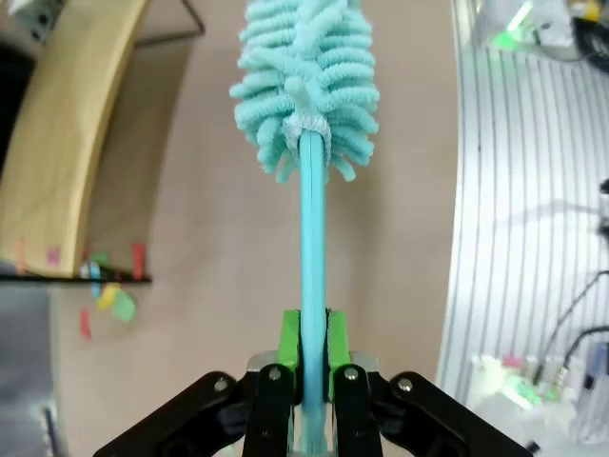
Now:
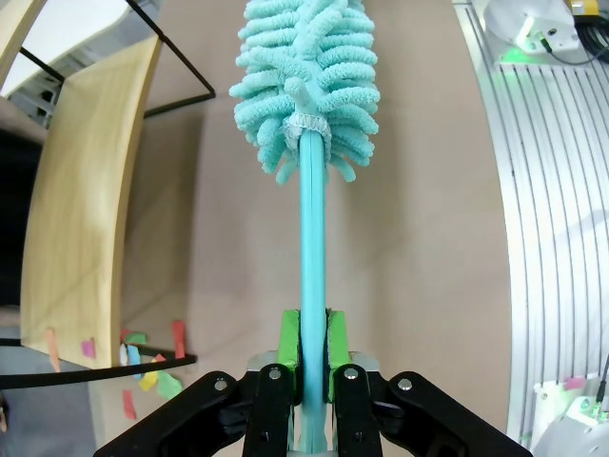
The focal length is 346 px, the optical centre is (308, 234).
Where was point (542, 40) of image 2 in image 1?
[533, 32]
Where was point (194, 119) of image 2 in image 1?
[180, 55]
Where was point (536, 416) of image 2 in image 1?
[472, 386]
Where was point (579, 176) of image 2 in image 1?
[546, 165]
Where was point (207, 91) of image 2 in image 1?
[197, 28]
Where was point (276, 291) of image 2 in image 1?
[233, 221]
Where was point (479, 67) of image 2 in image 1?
[465, 44]
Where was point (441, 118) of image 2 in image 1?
[413, 83]
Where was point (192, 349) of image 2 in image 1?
[150, 271]
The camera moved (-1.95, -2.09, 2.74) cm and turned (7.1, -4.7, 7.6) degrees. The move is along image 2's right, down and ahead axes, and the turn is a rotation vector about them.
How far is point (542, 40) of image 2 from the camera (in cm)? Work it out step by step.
Match in image 1: (533, 32)
Lens distortion: too large to triangulate
Depth by eye: about 48.8 cm
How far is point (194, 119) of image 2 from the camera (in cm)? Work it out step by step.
Match in image 1: (180, 55)
Lens distortion: too large to triangulate
Depth by eye: about 51.4 cm
